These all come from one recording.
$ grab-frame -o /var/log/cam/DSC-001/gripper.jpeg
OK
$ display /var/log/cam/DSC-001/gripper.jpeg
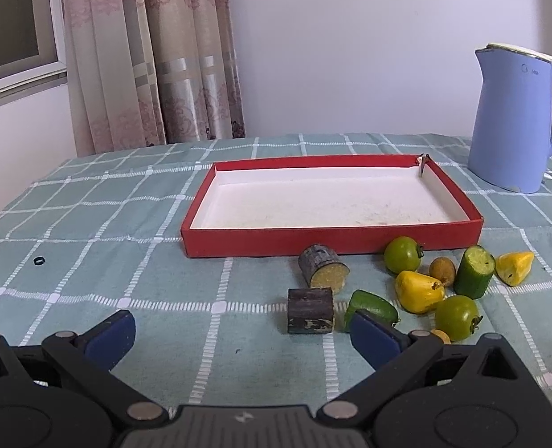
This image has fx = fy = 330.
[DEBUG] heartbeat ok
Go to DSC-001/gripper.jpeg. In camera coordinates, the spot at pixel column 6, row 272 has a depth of 314 mm.
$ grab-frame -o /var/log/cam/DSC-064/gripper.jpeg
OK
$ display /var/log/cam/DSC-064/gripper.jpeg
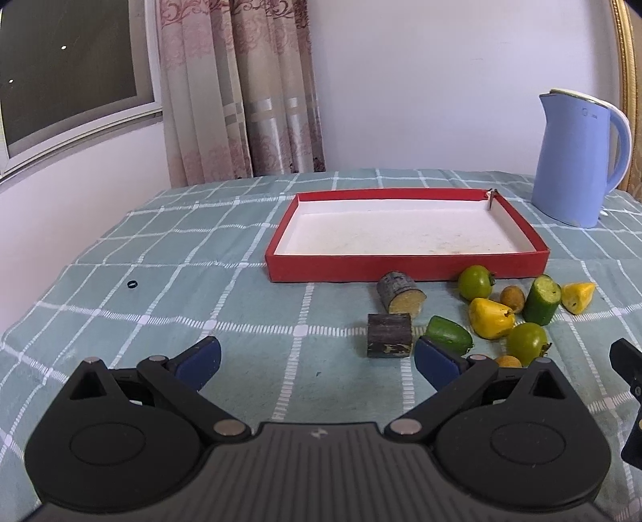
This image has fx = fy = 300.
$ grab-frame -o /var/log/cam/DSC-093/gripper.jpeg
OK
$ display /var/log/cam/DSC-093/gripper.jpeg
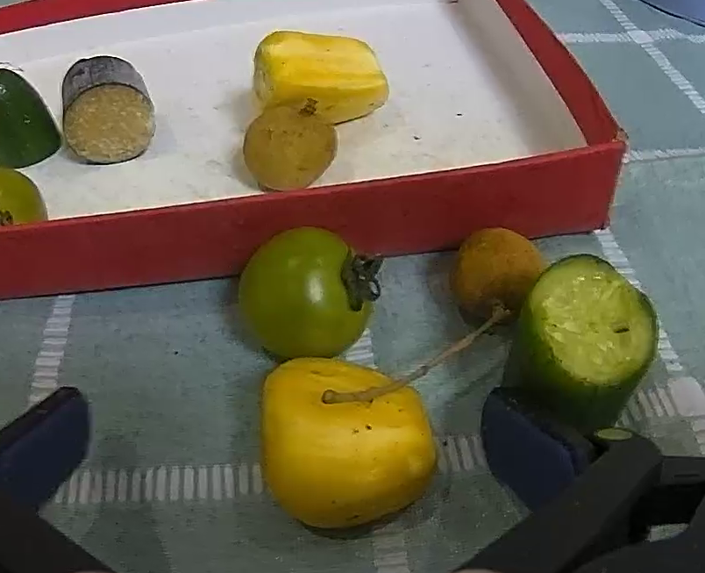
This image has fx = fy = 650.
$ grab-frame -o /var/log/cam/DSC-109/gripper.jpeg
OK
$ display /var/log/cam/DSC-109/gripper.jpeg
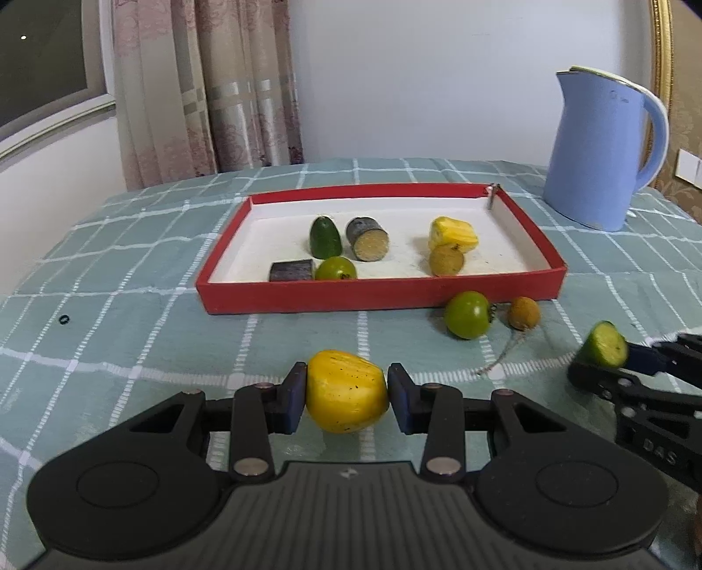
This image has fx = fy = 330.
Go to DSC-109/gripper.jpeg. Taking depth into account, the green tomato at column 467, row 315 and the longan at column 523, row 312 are 51 mm apart.
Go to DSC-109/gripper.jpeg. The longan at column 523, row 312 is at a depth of 226 mm.
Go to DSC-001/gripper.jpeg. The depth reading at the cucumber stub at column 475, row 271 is 247 mm.
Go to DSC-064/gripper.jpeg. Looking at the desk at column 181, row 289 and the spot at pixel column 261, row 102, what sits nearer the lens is the desk at column 181, row 289.
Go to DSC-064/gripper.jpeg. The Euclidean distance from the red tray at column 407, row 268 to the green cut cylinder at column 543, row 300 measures 139 mm.
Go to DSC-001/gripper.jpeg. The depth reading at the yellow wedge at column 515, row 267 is 259 mm.
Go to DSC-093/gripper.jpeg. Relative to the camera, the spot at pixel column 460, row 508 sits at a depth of 149 mm.
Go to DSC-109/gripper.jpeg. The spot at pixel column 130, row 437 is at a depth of 61 mm.
